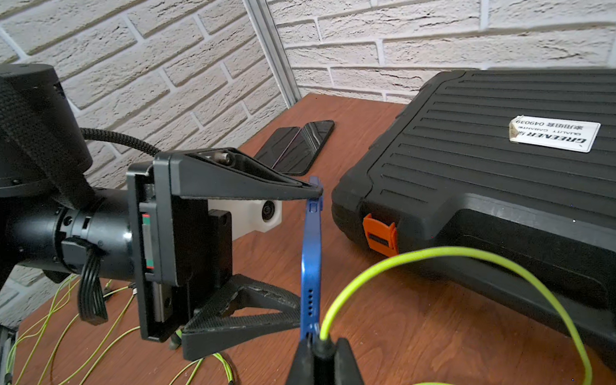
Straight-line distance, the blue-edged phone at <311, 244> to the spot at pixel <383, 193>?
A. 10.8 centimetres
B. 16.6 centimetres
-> B
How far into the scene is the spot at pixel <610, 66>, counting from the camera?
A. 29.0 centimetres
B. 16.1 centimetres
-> A
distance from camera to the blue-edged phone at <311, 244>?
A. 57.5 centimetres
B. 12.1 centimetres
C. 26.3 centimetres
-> B
